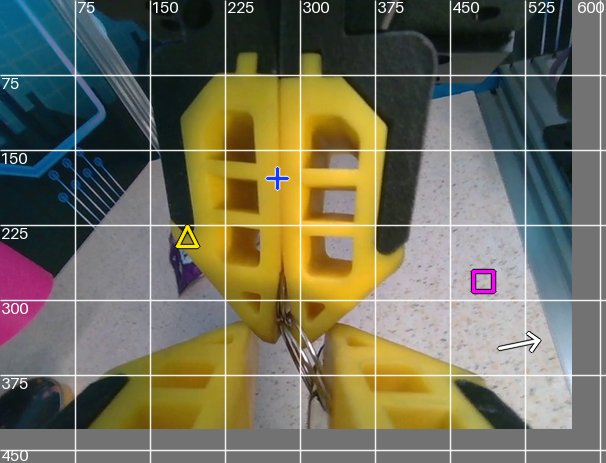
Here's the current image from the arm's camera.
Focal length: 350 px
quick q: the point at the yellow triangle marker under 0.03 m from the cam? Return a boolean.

False

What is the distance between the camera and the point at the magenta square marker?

0.323 m.

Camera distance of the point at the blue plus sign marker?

0.067 m.

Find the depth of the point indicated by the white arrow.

0.272 m.

